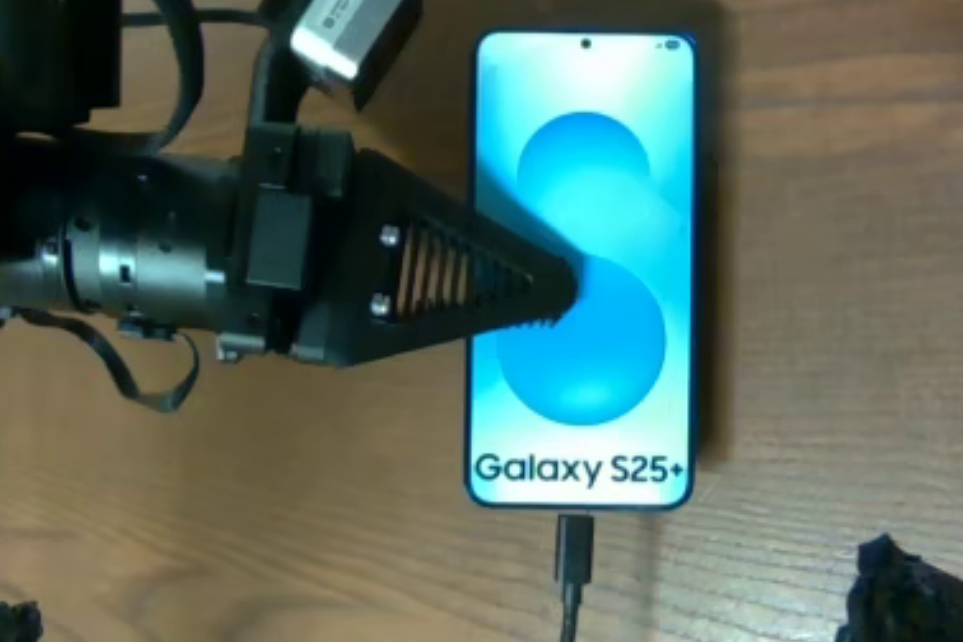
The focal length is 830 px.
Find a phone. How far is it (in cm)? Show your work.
Position in the image: (582, 391)
Opposite edges: (579, 508), (587, 34)
Apparent size = √((587 - 579)² + (508 - 34)²) = 474 px
Actual size ≈ 15.8 cm
Depth = focal length · actual size / apparent size = 830 · 15.8 / 474 = 27.7 cm
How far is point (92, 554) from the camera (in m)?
0.538
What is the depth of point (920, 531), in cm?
24.9
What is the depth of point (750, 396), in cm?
28.2
